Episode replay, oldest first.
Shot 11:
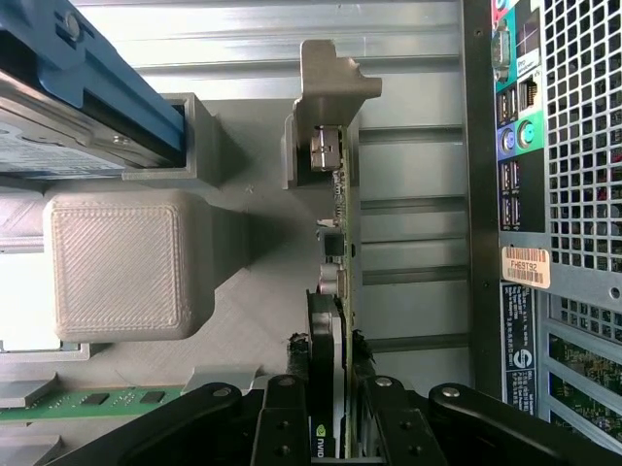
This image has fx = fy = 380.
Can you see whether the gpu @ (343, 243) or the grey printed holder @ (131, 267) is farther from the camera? gpu
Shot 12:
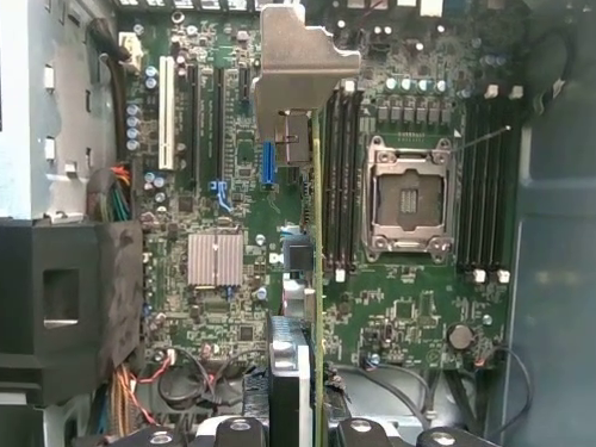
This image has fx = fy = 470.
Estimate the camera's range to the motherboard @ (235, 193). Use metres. 0.382
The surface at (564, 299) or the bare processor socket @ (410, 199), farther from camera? bare processor socket @ (410, 199)
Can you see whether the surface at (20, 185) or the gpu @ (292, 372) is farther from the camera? surface at (20, 185)
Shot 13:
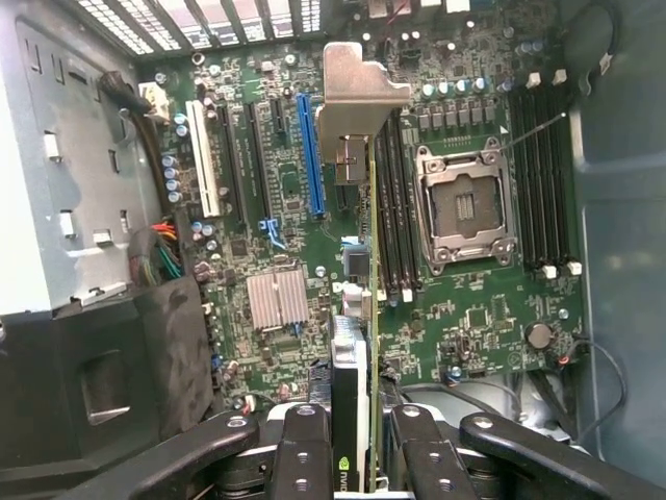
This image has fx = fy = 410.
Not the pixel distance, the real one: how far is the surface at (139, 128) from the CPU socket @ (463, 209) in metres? 0.252
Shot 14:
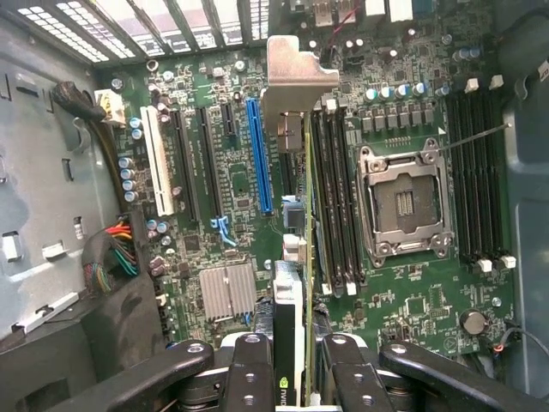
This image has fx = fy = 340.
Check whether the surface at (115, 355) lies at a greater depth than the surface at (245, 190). nope
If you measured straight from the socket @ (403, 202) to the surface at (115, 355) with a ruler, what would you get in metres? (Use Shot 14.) 0.238
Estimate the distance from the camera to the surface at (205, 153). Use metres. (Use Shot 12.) 0.378
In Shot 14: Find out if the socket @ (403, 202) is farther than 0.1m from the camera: yep
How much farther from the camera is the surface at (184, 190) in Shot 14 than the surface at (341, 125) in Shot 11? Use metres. 0.138
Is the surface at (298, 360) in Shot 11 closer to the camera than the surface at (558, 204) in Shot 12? yep
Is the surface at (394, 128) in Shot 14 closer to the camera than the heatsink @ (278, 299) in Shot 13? yep
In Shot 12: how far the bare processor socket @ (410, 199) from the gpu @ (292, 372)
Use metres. 0.292
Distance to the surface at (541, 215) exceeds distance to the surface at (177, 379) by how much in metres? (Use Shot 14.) 0.171
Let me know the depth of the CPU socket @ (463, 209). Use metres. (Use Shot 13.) 0.325
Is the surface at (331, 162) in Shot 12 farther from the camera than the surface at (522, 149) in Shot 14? yep
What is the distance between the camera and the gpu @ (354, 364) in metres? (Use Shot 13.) 0.124
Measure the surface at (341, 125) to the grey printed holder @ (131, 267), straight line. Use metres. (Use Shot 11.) 0.093
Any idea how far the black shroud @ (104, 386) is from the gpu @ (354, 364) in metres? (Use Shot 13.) 0.143
